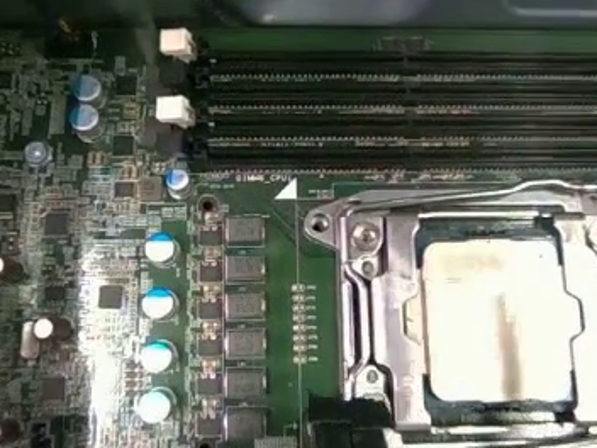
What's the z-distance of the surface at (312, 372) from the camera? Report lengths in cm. approximately 19.2 centimeters
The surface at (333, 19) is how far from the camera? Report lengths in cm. approximately 21.2 centimeters
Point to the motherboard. (72, 316)
